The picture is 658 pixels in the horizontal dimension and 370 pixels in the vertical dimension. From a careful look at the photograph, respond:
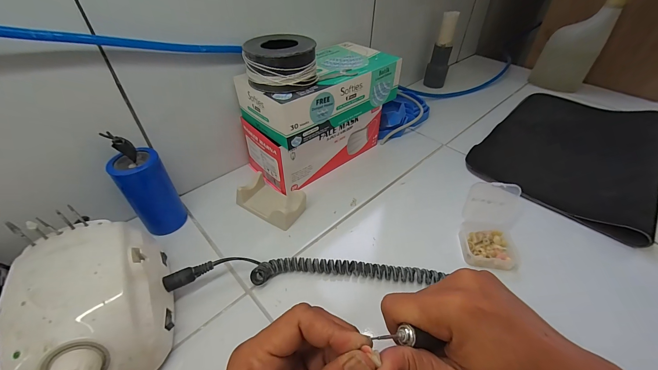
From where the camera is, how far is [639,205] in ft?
1.161

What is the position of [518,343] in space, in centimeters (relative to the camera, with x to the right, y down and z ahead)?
(11.4, 9.5, 16.7)

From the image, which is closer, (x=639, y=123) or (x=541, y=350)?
(x=541, y=350)

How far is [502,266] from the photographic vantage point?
31.7 centimetres

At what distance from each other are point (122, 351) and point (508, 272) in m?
0.377

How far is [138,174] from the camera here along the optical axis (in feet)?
0.987

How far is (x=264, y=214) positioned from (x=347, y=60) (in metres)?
0.250

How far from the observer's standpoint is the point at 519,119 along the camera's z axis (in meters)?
0.546

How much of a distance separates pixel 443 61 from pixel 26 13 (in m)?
0.712

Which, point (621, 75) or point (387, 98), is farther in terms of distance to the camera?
point (621, 75)

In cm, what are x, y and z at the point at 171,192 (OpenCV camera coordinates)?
(-19.4, 0.9, 34.3)

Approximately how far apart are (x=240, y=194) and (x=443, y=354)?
28.9cm

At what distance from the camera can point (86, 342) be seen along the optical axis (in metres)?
0.201

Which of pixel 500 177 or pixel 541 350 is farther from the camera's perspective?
pixel 500 177

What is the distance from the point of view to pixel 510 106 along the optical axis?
58.5 centimetres

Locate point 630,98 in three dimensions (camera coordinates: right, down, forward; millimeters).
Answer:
(706, -204, 653)

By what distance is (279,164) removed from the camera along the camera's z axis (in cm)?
36.5

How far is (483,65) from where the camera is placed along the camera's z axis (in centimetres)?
76.5

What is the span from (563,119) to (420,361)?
1.952 feet

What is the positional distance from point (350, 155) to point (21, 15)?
18.82 inches

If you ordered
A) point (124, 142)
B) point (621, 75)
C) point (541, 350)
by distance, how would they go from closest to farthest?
point (541, 350)
point (124, 142)
point (621, 75)

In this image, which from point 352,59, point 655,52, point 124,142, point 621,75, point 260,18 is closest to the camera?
point 124,142

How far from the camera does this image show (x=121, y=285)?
229mm
